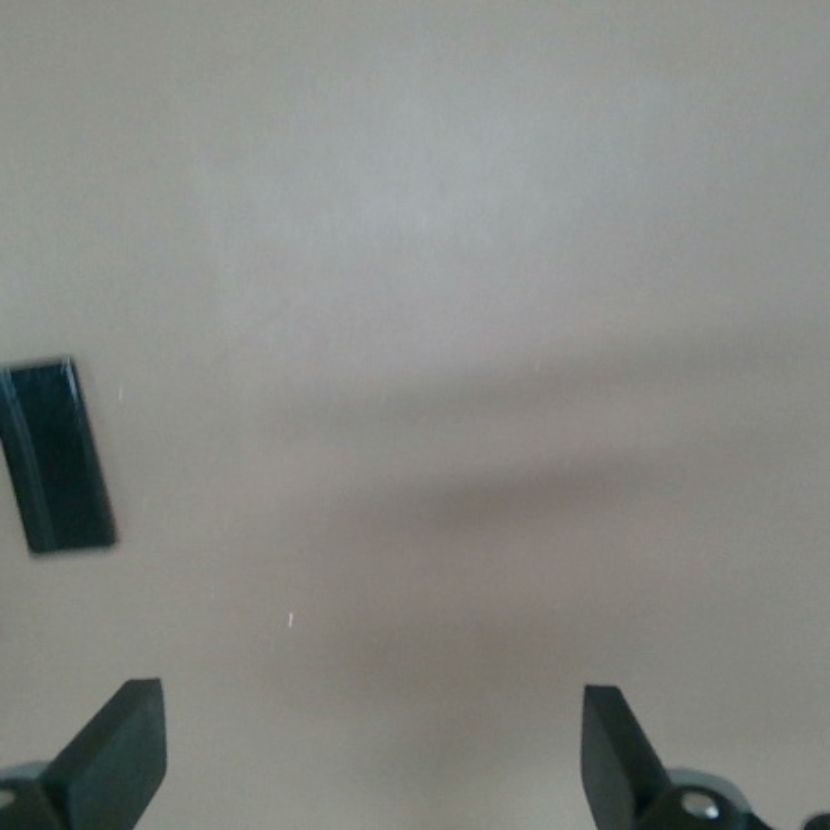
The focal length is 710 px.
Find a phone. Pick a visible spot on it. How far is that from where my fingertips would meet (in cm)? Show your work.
Where the fingertips would meet: pixel (381, 700), depth ≈ 16.4 cm
Phone: pixel (52, 457), depth ≈ 56.7 cm
Ahead = object depth − fingertip depth = 56.7 − 16.4 = 40.3 cm
Right of the fingertips ≈ -29.1 cm
Down from the fingertips ≈ -4.8 cm
Total distance = √(ahead² + right² + down²) = √(40.3² + (-29.1)² + (-4.8)²) = 49.9 cm
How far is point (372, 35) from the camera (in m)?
0.487
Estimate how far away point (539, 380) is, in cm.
53.2
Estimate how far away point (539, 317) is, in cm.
52.2
